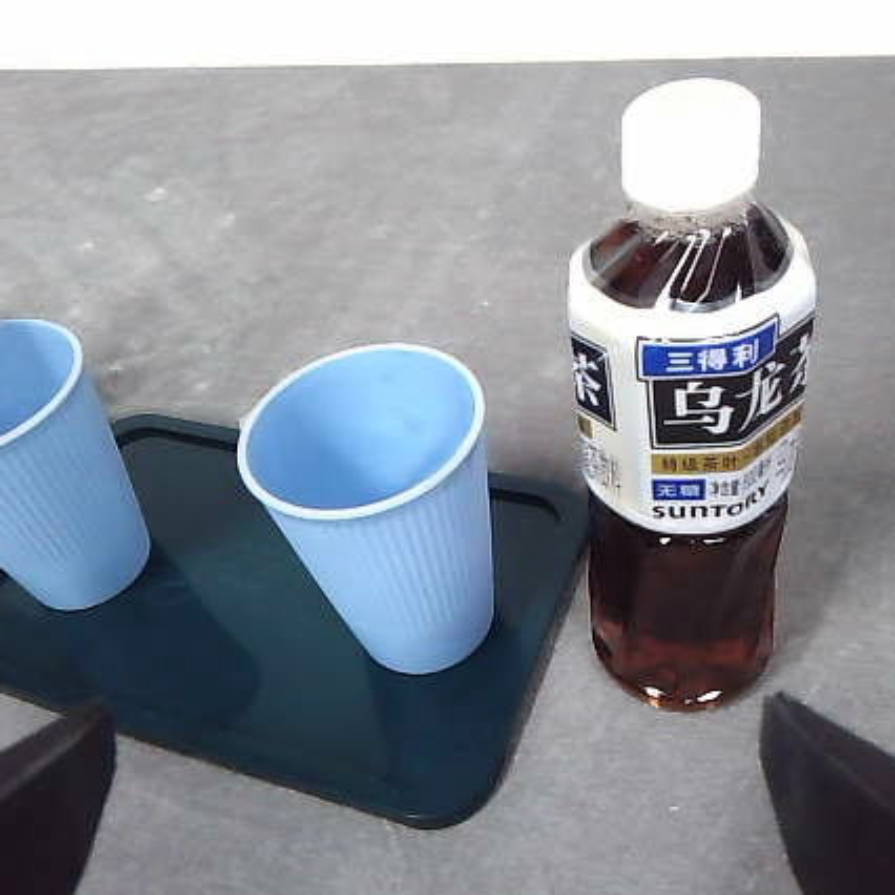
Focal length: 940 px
Operator: Would a 0.08 m advance of the gripper push its fingertips past the spot where they're even with the bottle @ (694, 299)? Write 1 for yes and 0 for no.
Robot: 0
Operator: Could you check if the dark tray @ (221, 660) is to the left or right of the bottle in this image?
Robot: left
Operator: compared to the dark tray @ (221, 660), is the bottle closer to or farther from the camera?
Robot: closer
